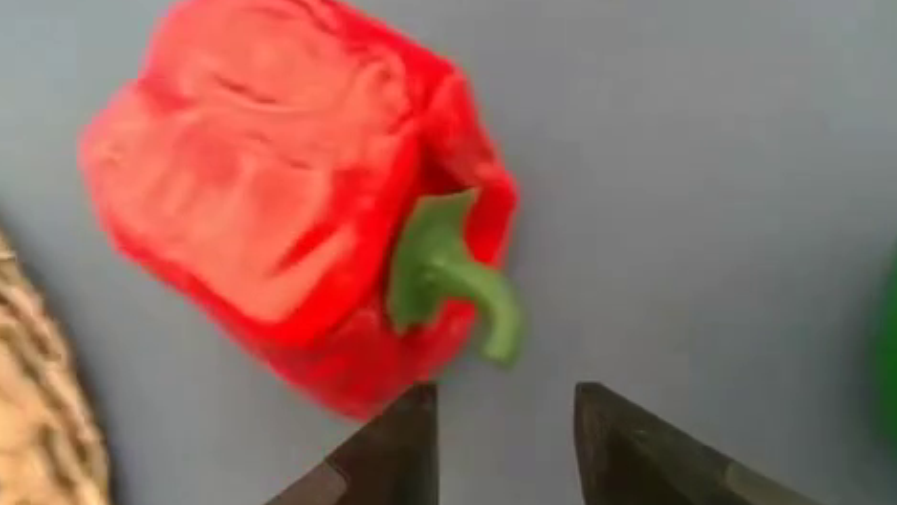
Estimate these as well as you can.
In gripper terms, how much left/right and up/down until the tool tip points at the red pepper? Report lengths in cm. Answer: 3.2 centimetres to the left and 4.1 centimetres up should do it.
